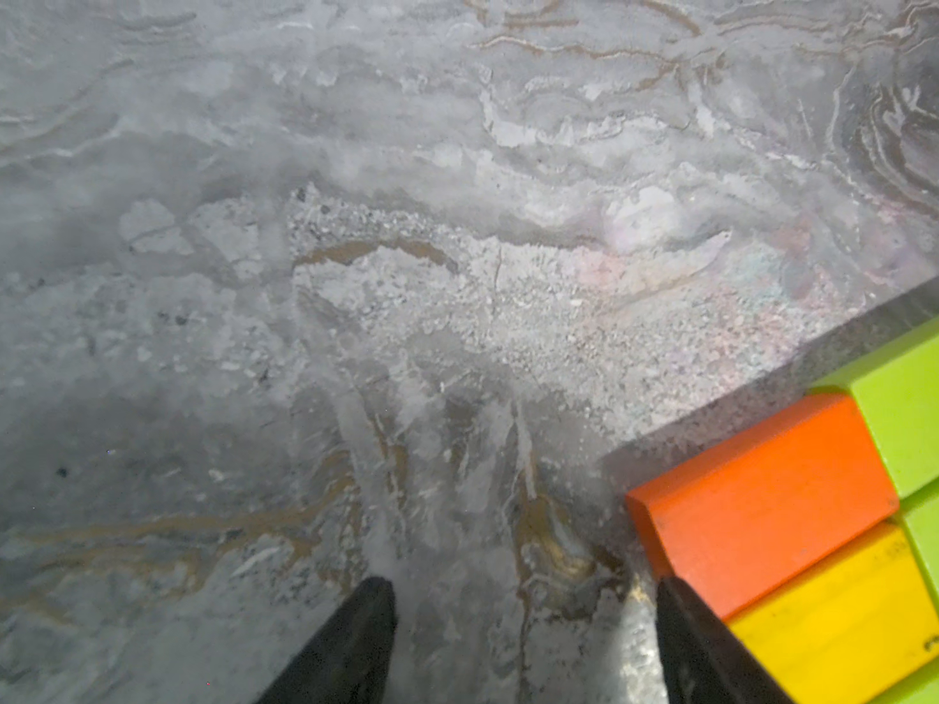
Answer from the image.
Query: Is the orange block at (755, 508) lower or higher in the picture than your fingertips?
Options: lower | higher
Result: higher
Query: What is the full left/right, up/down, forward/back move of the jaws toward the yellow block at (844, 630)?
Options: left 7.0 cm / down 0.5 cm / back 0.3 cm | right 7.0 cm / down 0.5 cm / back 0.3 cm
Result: right 7.0 cm / down 0.5 cm / back 0.3 cm
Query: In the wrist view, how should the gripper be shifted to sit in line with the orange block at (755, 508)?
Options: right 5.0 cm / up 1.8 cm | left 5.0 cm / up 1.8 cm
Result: right 5.0 cm / up 1.8 cm
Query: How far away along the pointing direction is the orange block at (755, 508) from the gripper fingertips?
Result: 0.8 cm
